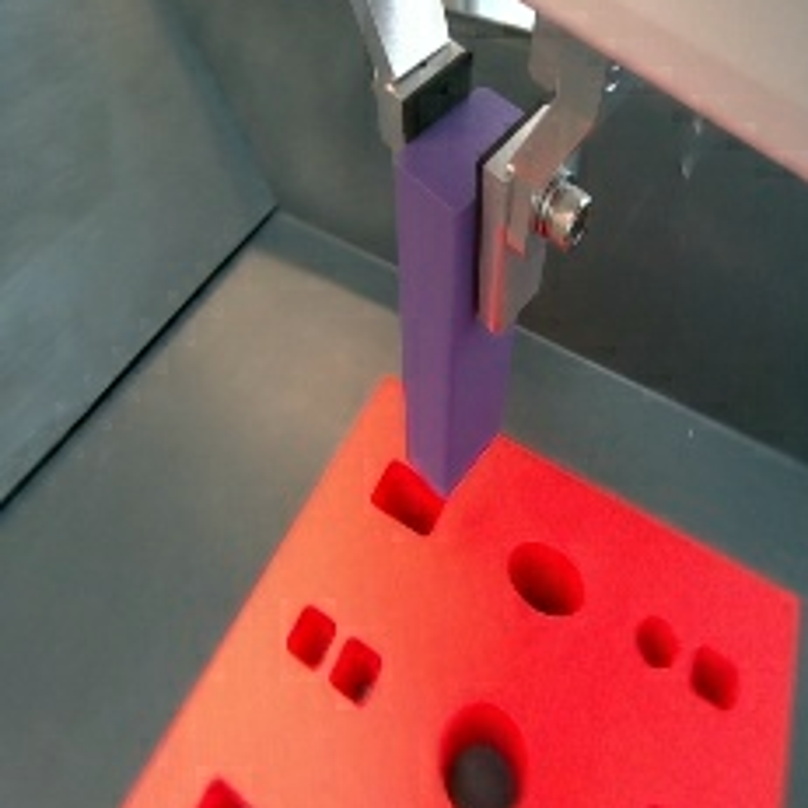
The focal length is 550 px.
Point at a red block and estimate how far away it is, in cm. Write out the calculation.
Location: (533, 638)
Opposite edges: (250, 601), (795, 601)
Apparent span = 795 - 250 = 545 px
Physical span ≈ 25.6 cm
Distance from the camera = focal length * physical span / apparent span = 550 * 25.6 / 545 = 25.8 cm
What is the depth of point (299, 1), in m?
0.390
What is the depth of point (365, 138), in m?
0.415
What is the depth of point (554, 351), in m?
0.399
